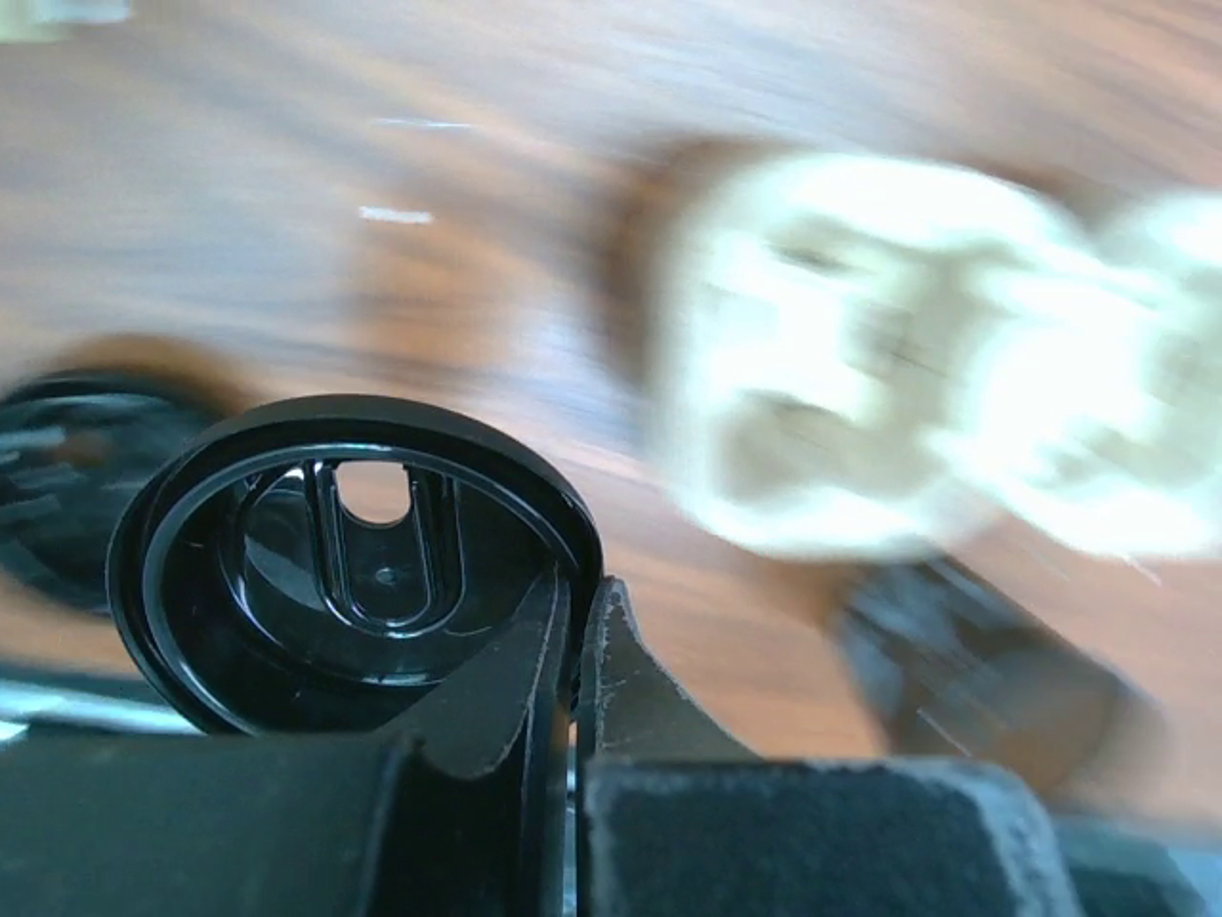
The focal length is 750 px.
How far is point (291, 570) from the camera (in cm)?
14.4
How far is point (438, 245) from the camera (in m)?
0.232
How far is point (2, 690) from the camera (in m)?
0.270
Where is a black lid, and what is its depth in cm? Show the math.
Pixel: (273, 610)
Edges: (129, 646), (551, 467)
Apparent size = √((551 - 129)² + (646 - 467)²) = 458 px
Physical size ≈ 8.3 cm
Distance = focal length · physical size / apparent size = 750 · 8.3 / 458 = 13.6 cm
